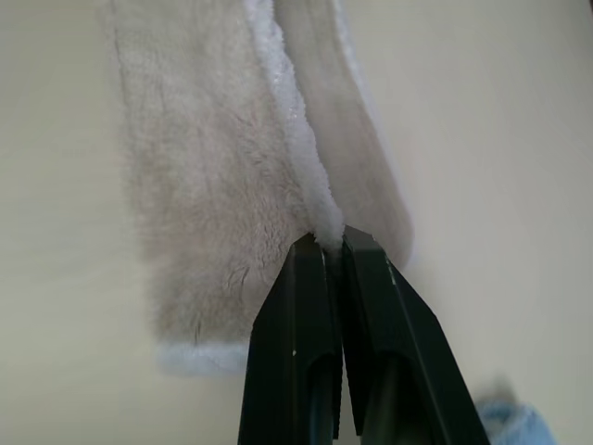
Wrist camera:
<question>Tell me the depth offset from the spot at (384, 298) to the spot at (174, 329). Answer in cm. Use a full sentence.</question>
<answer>Relative to the camera, the spot at (174, 329) is deeper than the spot at (384, 298) by 3.3 cm.</answer>
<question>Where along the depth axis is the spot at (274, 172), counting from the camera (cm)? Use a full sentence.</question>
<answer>In this image, the depth of the spot at (274, 172) is roughly 9.9 cm.</answer>
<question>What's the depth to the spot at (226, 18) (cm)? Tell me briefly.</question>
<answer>The depth of the spot at (226, 18) is 10.5 cm.</answer>
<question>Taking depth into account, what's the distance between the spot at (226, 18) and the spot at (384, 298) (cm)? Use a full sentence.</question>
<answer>As the crow flies, the spot at (226, 18) to the spot at (384, 298) is 9.1 cm.</answer>
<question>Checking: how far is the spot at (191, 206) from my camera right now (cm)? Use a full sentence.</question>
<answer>The estimated depth of the spot at (191, 206) from the camera is 10.4 cm.</answer>
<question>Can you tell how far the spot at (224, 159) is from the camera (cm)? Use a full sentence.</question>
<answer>The estimated depth of the spot at (224, 159) from the camera is 10.5 cm.</answer>
